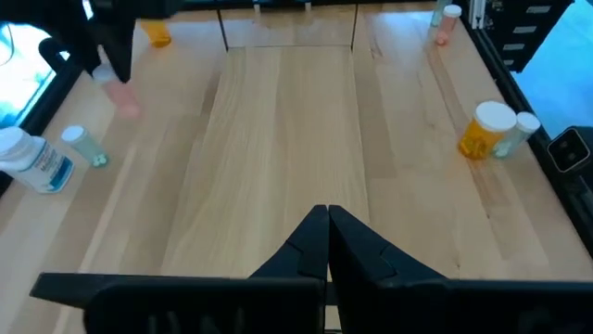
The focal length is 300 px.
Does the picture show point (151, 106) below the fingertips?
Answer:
No
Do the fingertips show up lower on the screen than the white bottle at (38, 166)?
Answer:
Yes
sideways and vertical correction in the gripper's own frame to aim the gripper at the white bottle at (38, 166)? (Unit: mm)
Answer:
Left 328 mm, down 64 mm
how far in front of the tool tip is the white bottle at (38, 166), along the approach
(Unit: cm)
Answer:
24.2 cm
